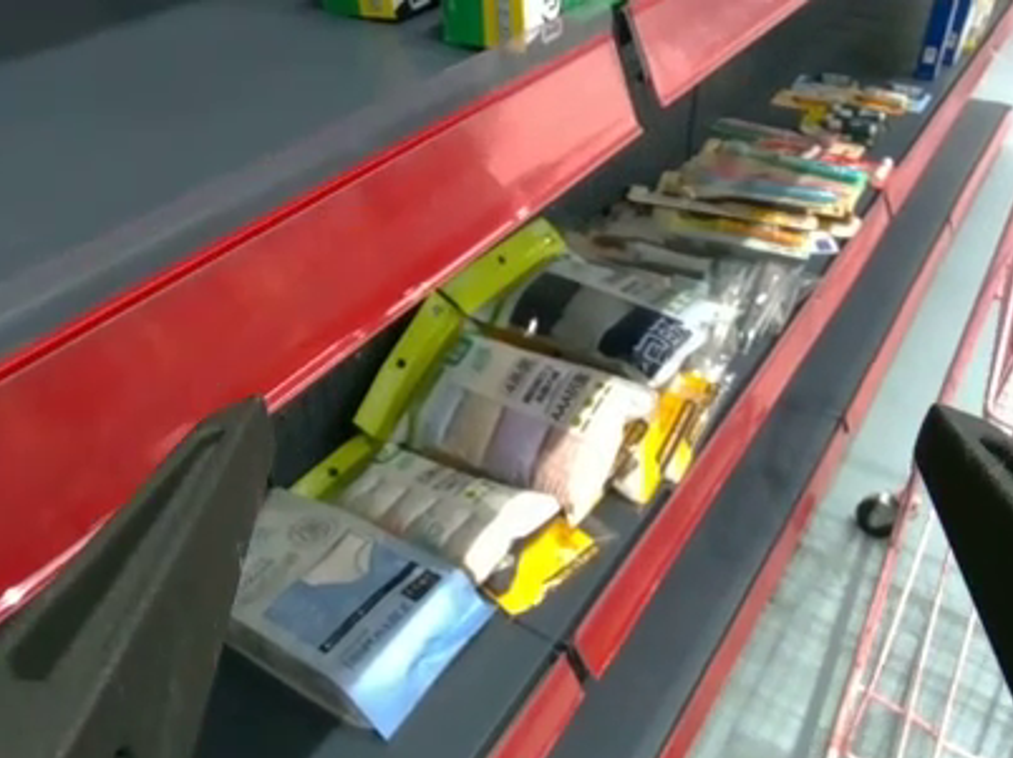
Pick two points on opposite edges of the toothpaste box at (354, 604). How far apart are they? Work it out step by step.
Actual span ≈ 12.6 cm
Edge pixels: (309, 696), (389, 536)
Span in pixels = √((389 - 309)² + (696 - 536)²) = 179 px
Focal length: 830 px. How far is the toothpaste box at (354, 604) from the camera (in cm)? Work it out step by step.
Distance from the camera = focal length · actual span / span in pixels = 830 · 12.6 / 179 = 58.4 cm
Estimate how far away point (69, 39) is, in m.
0.288
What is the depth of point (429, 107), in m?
0.230
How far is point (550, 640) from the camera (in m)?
0.601
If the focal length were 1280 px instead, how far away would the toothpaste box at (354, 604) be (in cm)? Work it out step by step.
Distance from the camera = focal length · actual span / span in pixels = 1280 · 12.6 / 179 = 90.1 cm
